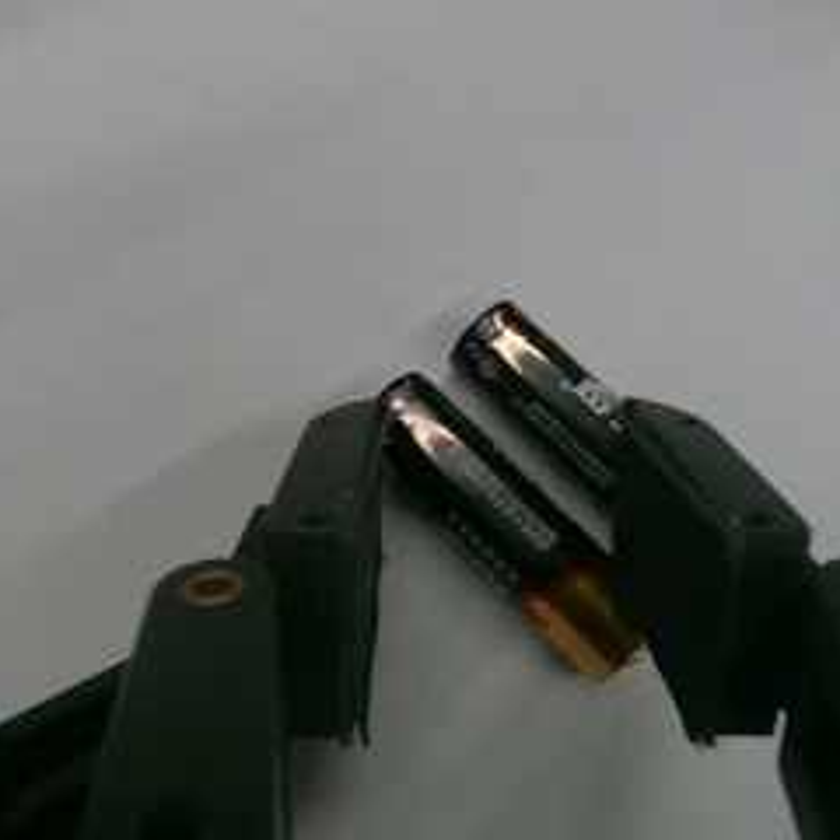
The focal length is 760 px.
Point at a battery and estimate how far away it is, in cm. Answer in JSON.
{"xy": [502, 523], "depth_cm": 10.2}
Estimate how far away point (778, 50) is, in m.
0.182
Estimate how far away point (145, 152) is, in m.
0.134
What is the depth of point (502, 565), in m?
0.108
